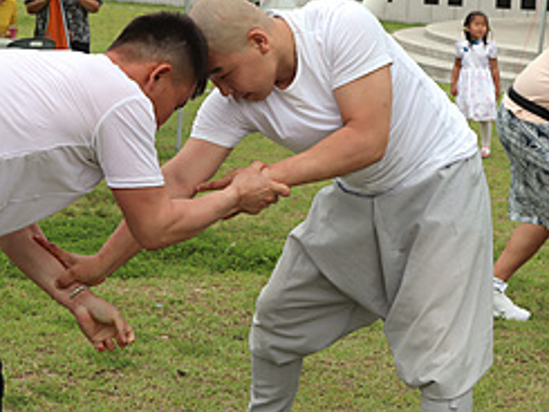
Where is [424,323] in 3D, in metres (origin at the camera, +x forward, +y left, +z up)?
(3.39, -0.44, -0.34)

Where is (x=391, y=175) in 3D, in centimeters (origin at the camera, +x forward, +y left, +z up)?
(339, -34, 9)

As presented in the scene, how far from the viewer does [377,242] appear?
351cm

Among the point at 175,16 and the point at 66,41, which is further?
the point at 66,41

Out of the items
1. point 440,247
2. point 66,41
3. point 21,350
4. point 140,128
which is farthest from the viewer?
point 66,41

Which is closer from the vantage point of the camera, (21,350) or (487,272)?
(487,272)

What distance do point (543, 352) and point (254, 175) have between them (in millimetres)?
2783

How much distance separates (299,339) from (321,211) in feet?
1.40

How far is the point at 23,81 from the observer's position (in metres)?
2.76

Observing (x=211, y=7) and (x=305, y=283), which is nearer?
(x=211, y=7)

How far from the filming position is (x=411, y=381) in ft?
11.1

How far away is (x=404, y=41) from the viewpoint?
2355 cm

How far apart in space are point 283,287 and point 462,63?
820 centimetres

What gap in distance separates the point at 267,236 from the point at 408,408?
310 cm

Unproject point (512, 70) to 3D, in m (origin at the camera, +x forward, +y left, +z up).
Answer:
(19.63, -4.04, 2.31)

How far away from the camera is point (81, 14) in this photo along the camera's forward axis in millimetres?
10701

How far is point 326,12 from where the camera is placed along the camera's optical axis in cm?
324

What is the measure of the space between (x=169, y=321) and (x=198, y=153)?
2.38m

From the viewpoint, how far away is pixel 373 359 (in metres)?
5.19

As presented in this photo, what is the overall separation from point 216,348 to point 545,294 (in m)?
2.12

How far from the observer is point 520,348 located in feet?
17.8

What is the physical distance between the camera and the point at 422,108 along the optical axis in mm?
3408

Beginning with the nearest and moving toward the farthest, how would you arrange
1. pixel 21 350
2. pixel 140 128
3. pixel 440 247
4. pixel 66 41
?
pixel 140 128 < pixel 440 247 < pixel 21 350 < pixel 66 41
